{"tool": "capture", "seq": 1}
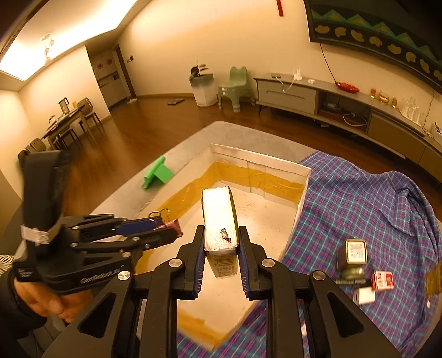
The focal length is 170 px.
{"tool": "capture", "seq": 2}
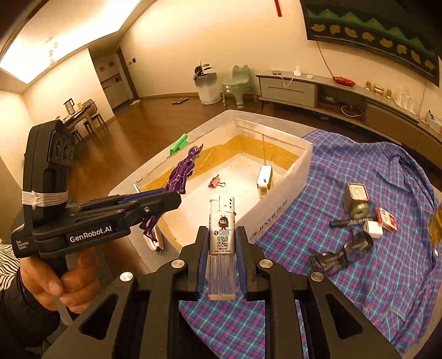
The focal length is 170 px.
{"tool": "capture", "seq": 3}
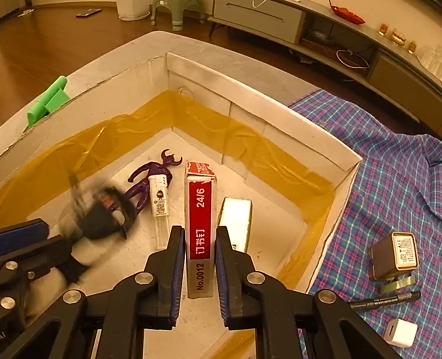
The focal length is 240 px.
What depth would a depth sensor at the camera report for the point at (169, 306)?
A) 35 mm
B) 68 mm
B)
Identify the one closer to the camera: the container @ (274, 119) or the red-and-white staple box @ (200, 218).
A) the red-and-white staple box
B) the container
A)
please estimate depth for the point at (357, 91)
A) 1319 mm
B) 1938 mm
A)
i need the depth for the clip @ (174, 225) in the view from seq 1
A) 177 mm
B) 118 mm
A)
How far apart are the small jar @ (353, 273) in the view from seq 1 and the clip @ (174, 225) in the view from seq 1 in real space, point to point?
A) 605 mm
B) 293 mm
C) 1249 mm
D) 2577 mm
B)
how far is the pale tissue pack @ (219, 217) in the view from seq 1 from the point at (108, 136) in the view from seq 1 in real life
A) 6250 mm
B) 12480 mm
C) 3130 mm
C)
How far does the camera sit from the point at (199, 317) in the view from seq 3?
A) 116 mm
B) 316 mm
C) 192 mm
C)
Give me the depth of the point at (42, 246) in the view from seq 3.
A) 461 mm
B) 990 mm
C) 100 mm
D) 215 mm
C)
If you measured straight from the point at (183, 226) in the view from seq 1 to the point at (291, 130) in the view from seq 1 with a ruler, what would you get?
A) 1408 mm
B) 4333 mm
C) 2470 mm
A)
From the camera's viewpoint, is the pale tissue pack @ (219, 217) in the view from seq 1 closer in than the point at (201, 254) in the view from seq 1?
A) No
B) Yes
A)
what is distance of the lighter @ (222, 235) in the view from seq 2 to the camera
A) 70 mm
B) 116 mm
B)
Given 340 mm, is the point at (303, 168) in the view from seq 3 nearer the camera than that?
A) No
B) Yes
B)
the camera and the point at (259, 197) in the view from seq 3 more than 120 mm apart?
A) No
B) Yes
B)
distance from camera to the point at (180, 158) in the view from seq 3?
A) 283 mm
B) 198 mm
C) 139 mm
A)
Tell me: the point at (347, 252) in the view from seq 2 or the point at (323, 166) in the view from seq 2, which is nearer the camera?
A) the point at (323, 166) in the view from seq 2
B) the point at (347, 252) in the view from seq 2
B)
